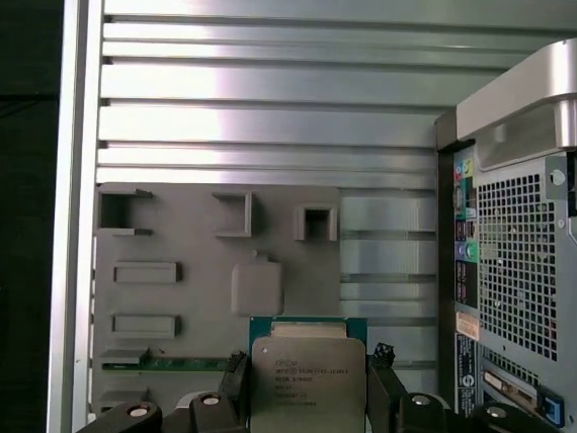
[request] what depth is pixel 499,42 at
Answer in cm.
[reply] 38.2 cm.
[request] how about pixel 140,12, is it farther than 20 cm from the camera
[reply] Yes.
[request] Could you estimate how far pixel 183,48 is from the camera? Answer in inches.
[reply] 14.6 in.
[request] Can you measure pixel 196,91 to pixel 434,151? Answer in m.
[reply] 0.230 m.
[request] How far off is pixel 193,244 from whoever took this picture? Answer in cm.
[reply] 36.0 cm.
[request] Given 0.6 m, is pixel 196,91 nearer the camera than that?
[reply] Yes.
